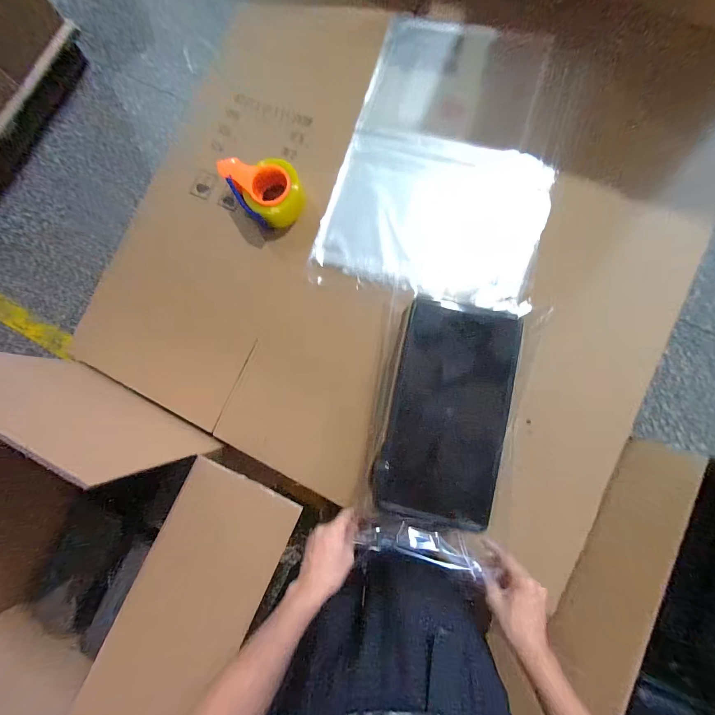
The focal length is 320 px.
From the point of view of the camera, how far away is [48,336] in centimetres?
140.3

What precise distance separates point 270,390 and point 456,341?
1.253ft

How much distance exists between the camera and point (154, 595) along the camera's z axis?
491mm

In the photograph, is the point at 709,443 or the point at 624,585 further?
the point at 709,443

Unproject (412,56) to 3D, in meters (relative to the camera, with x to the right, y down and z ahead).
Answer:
(0.113, -0.625, 0.662)

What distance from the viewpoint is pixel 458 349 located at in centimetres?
45.3

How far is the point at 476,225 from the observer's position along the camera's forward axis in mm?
603

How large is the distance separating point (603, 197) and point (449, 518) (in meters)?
0.60

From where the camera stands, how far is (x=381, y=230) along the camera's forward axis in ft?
2.04

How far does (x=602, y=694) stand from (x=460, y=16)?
1.17m

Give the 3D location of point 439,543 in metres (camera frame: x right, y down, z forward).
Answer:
(0.110, 0.248, 0.425)

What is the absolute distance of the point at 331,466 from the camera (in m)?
0.65

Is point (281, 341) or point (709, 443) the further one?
point (709, 443)

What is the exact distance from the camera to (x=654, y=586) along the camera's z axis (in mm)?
465

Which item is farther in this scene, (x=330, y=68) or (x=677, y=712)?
(x=330, y=68)

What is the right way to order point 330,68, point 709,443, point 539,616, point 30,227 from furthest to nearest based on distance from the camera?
1. point 30,227
2. point 709,443
3. point 330,68
4. point 539,616

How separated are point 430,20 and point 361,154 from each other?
12.03 inches

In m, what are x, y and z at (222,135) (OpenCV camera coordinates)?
(-0.290, -0.477, 0.684)

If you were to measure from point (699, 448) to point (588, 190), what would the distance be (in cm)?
110.5

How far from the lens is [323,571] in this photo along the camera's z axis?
1.386 ft

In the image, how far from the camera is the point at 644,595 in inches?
18.44

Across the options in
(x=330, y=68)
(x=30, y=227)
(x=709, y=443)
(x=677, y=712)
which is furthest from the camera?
(x=30, y=227)

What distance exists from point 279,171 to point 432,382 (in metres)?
0.49
